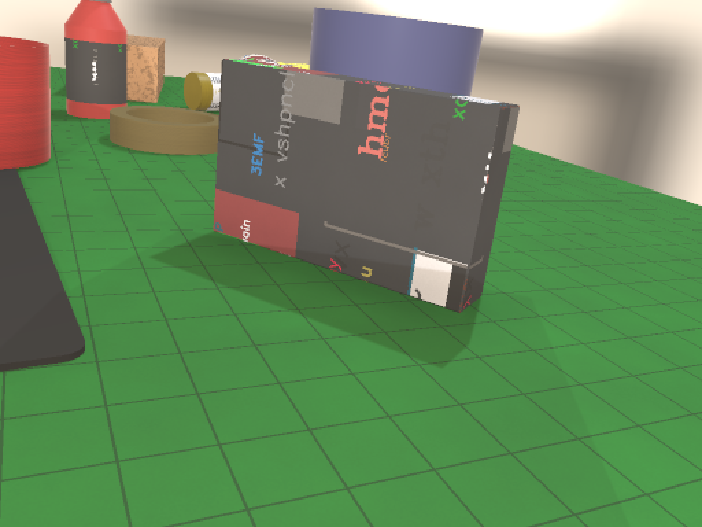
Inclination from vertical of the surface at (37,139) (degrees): 2 deg
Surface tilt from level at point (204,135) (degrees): 90 deg
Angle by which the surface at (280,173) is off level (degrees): 90 deg
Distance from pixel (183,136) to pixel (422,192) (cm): 31.0cm
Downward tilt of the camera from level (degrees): 20 deg
